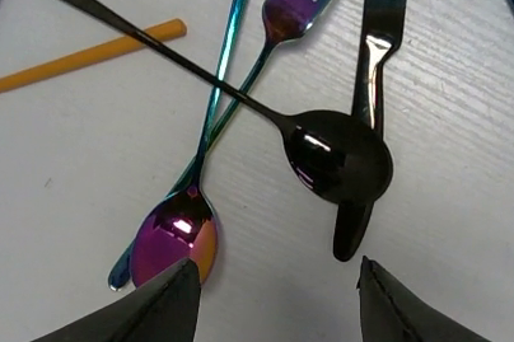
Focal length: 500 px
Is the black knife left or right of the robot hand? Right
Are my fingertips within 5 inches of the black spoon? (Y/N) Y
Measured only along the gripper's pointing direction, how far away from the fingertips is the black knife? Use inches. About 2.5 inches
